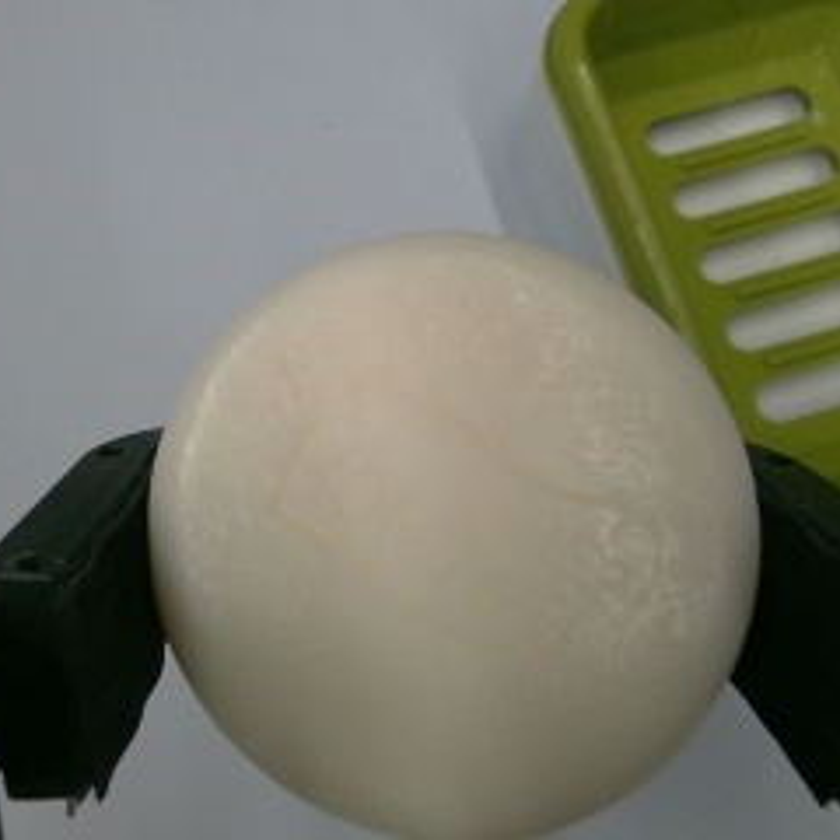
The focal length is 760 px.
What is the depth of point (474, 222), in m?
0.193
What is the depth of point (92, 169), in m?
0.201
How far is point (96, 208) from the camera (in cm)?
19.8
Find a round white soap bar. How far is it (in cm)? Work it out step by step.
Position in the image: (456, 519)
Edge pixels: (152, 535), (754, 535)
Apparent span = 754 − 152 = 602 px
Actual span ≈ 5.8 cm
Depth = focal length × actual span ÷ apparent span = 760 × 5.8 ÷ 602 = 7.3 cm
